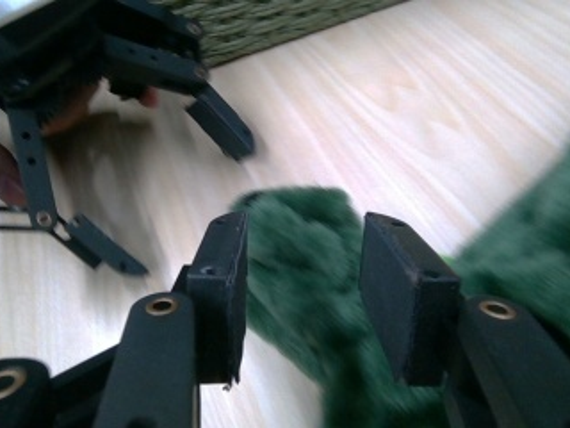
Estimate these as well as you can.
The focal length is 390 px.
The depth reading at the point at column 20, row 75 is fifteen centimetres.
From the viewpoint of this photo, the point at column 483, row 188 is nineteen centimetres away.
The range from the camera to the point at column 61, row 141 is twenty-five centimetres.
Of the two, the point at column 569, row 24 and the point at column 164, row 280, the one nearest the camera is the point at column 164, row 280.
